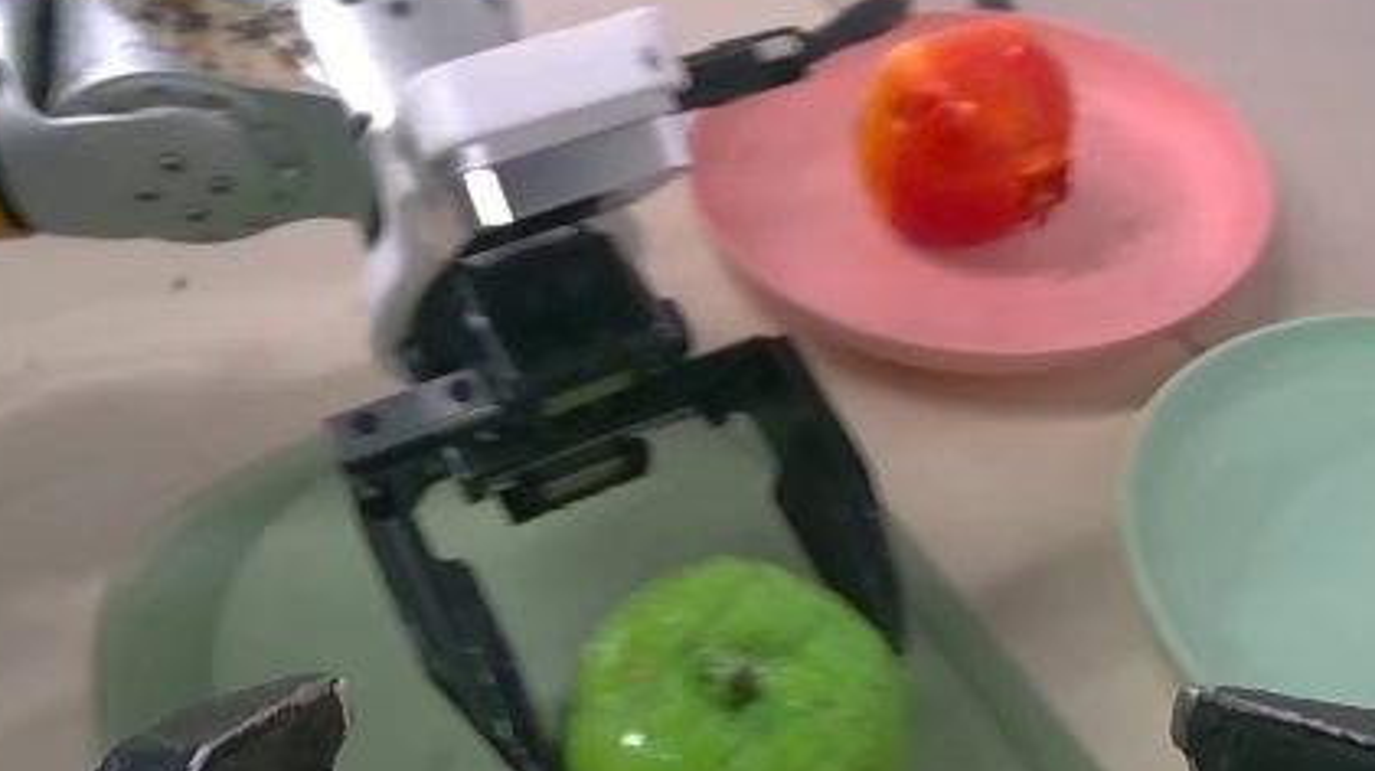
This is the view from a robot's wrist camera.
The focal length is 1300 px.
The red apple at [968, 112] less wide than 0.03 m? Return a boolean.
false

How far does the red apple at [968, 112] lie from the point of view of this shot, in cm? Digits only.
39.4

